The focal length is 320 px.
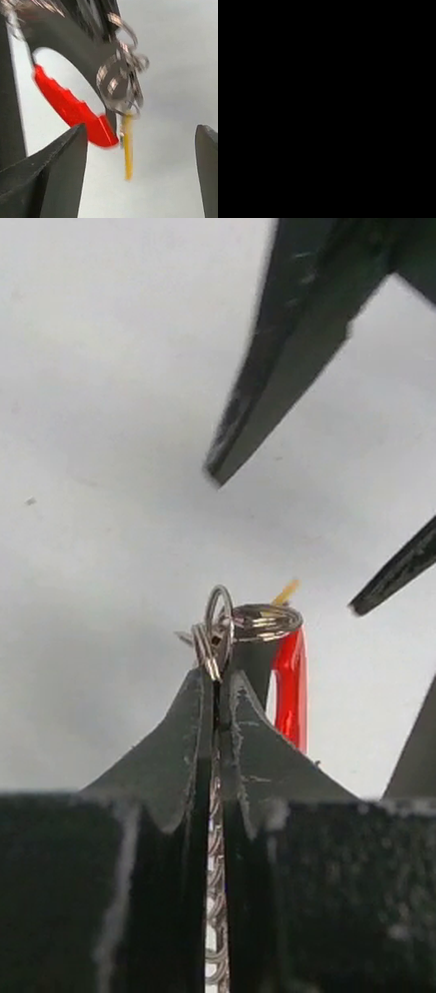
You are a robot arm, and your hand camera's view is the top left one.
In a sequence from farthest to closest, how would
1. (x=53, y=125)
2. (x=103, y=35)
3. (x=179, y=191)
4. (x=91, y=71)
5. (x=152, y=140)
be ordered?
(x=53, y=125), (x=152, y=140), (x=179, y=191), (x=91, y=71), (x=103, y=35)

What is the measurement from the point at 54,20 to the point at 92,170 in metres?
0.173

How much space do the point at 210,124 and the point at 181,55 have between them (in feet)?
0.283

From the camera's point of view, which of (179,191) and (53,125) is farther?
(53,125)

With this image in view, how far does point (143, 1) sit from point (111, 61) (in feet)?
0.878

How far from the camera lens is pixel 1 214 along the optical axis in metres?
0.065

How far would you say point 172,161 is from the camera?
315mm

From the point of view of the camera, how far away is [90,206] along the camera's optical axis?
313 millimetres

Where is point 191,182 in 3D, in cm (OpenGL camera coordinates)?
(7.9, -7.1, -30.5)

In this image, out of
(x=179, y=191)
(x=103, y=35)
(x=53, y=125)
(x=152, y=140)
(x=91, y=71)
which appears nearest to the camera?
(x=103, y=35)

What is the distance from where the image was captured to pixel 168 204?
0.989 ft

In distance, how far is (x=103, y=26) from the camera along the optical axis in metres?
0.146

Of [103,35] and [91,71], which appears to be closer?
[103,35]

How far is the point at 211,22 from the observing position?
36.7 cm

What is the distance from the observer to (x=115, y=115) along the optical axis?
0.182 metres

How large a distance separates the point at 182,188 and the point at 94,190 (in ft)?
0.276

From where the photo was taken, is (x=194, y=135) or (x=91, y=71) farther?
(x=194, y=135)

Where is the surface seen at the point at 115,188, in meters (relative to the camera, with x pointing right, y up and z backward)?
(0.007, -0.076, -0.315)

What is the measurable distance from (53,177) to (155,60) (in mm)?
281

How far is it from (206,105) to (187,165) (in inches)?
2.66

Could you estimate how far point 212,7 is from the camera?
375 millimetres

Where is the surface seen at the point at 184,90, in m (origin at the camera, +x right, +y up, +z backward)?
(0.081, 0.020, -0.341)

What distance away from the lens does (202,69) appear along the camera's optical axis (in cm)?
34.7
